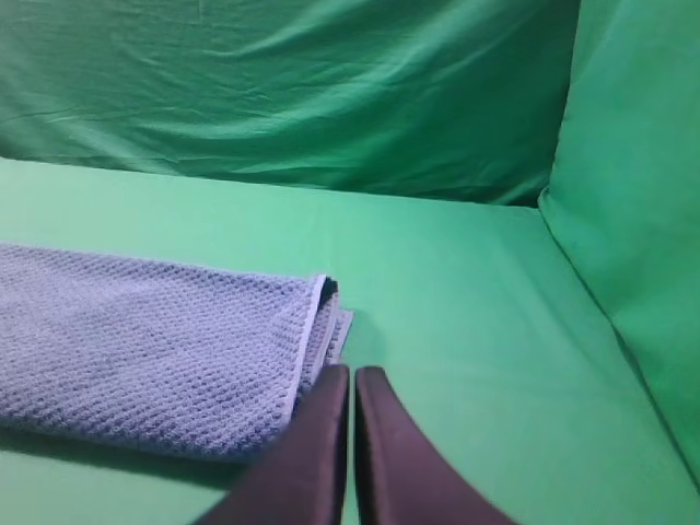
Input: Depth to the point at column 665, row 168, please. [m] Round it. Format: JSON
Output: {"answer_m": 0.45}
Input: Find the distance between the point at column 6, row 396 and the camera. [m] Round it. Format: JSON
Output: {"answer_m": 0.40}
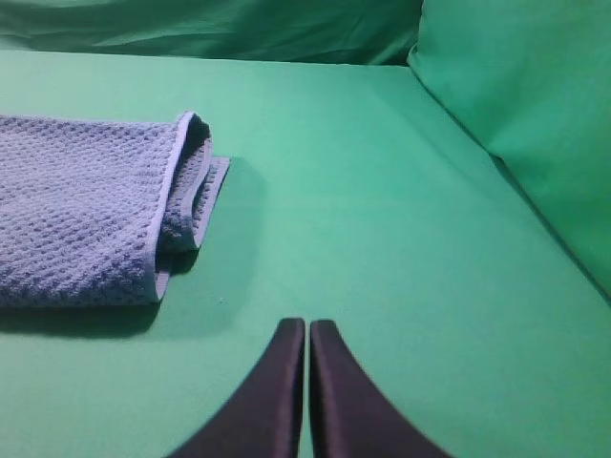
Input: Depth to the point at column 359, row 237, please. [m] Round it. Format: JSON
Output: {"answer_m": 0.36}
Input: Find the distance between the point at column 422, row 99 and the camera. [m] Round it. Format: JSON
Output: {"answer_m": 0.58}
